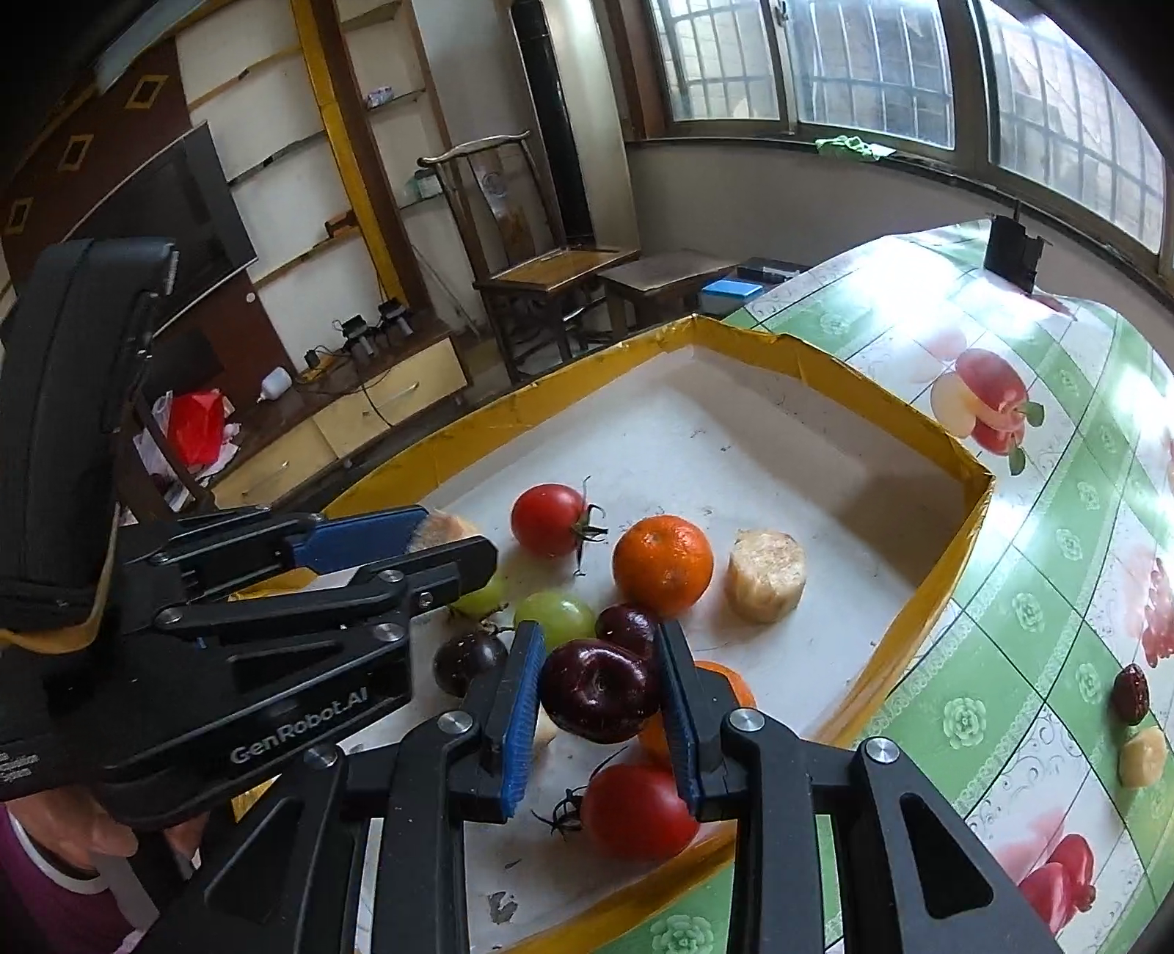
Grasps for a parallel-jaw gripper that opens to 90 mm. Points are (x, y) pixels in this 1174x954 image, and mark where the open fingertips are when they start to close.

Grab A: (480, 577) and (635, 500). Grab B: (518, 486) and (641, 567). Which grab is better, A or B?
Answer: B

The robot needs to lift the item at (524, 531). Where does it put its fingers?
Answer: [[475, 537], [652, 523]]

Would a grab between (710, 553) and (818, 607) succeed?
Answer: Yes

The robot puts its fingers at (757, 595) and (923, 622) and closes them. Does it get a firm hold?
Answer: No

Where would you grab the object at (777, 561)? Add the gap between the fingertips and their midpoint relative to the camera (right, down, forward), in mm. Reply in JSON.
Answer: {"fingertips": [[702, 559], [826, 600]], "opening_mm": 51, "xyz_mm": [66, 22, 162]}

